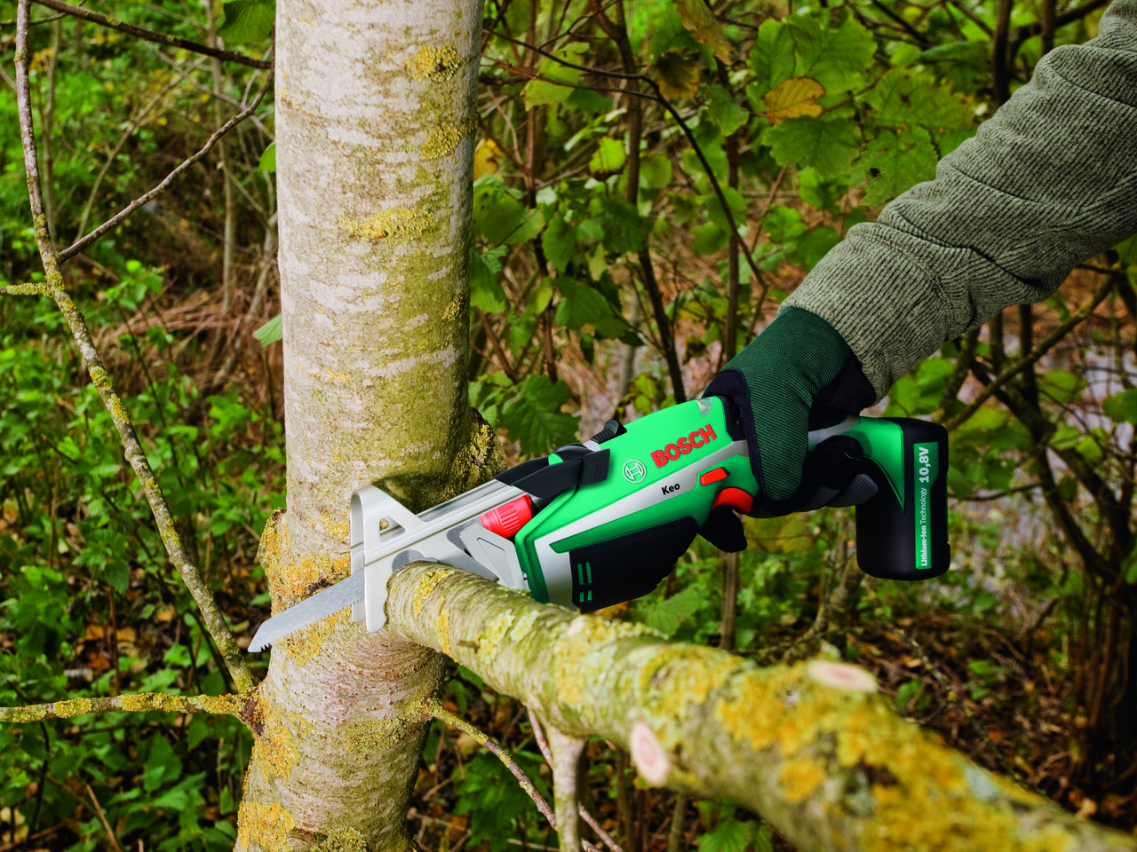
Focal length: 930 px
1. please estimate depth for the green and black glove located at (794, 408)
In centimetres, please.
I'd say 63.5 cm.
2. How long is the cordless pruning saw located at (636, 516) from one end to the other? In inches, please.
Somewhere around 17.5 in.
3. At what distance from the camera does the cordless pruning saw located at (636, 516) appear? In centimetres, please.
Close to 59.4 cm.
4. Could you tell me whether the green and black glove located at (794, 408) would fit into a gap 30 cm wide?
yes
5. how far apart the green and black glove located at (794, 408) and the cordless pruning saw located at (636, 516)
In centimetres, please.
My estimate is 13.7 cm.
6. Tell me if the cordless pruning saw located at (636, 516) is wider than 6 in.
no
